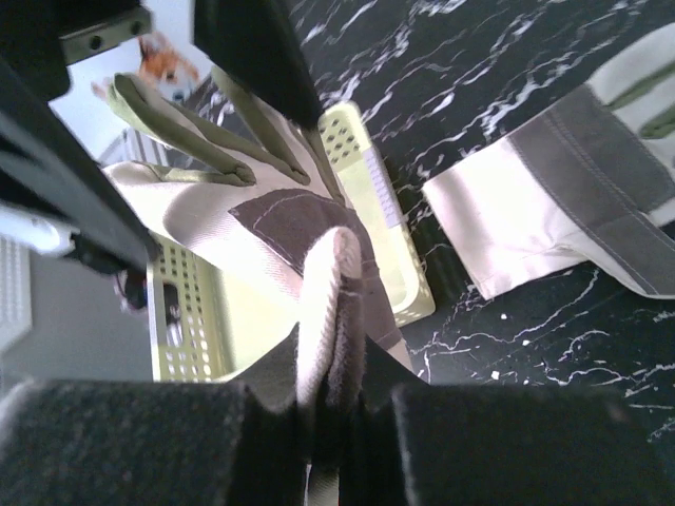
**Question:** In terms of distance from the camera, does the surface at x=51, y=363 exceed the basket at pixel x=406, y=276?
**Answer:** Yes

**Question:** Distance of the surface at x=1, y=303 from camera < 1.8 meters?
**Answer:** Yes

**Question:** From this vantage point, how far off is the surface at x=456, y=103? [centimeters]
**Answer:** 42.2 centimeters

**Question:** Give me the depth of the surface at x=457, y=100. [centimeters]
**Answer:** 42.2 centimeters

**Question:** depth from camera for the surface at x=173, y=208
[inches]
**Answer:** 5.1 inches

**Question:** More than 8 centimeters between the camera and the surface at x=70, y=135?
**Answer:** Yes

